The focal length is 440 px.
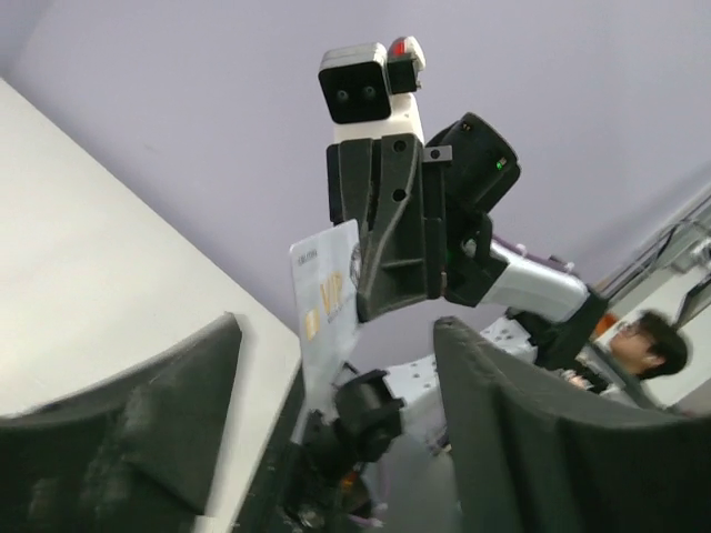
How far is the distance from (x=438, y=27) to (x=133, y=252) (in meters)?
0.595

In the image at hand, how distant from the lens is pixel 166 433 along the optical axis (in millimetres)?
91

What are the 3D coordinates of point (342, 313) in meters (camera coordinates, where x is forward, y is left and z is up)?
(0.189, 0.007, -0.018)

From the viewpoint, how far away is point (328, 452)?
54.3 cm

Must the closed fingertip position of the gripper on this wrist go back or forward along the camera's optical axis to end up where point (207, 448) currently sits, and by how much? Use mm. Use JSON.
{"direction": "back", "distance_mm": 32}

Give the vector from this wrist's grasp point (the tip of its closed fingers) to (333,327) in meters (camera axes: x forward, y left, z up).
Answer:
(0.031, 0.004, -0.004)

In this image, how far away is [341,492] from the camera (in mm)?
553

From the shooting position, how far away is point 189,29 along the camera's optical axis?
2.370 feet

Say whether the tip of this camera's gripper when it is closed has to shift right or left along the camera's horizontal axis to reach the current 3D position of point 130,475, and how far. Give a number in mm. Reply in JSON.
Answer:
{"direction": "left", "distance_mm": 34}

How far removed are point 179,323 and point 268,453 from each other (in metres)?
0.214

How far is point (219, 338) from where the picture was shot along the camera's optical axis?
12.6 cm

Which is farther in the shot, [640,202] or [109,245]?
[640,202]

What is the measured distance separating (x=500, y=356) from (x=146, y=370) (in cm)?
7.9

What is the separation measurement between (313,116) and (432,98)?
8.03 inches

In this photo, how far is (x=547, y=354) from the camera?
53.6 centimetres

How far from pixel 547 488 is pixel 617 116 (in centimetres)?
82.9

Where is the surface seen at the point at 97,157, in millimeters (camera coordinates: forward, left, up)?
(786, 477, 210)

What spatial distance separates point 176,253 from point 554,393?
742mm

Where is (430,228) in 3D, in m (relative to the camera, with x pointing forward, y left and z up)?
(0.274, -0.045, 0.027)

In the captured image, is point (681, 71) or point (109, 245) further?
point (681, 71)

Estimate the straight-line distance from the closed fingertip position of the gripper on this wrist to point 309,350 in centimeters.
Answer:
1.6

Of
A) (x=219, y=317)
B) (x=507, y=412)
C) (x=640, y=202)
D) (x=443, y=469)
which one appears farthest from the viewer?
(x=443, y=469)

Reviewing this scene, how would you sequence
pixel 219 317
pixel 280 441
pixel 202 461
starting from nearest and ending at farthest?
1. pixel 202 461
2. pixel 280 441
3. pixel 219 317

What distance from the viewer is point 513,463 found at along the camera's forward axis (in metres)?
0.075

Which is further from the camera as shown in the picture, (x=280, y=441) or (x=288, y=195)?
(x=288, y=195)

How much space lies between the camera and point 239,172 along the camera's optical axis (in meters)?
0.778

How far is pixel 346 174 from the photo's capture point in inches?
10.43
